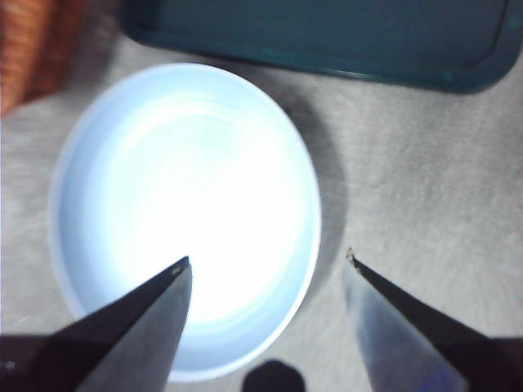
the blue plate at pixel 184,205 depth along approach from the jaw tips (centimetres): 12.8
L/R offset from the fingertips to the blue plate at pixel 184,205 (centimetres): left by 6.0
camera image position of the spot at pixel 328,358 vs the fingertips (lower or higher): lower
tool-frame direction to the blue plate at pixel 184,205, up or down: down
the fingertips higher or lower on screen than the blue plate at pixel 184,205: lower
